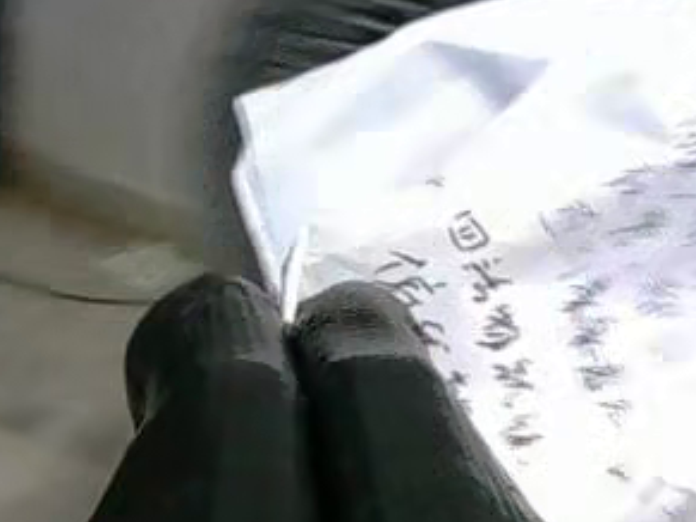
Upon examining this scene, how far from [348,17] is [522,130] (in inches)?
11.18

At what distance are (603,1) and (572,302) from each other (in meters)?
0.049

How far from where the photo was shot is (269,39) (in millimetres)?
407

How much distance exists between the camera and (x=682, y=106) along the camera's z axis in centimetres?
13.3

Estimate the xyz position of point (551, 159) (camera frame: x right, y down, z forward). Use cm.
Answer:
(2.5, -1.3, 12.8)

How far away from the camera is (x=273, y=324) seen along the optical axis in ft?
0.275

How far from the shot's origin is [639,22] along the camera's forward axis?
143 millimetres

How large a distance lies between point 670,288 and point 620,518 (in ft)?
0.101

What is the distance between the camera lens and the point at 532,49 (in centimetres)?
13.7

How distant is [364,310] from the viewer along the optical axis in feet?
0.295

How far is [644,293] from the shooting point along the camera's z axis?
5.06 inches

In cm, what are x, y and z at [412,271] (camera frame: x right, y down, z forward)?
(0.7, 0.1, 11.7)

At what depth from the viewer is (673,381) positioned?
0.126m

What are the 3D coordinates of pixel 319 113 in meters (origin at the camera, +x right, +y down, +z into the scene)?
(-0.004, -0.019, 0.124)

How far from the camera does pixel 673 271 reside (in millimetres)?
128
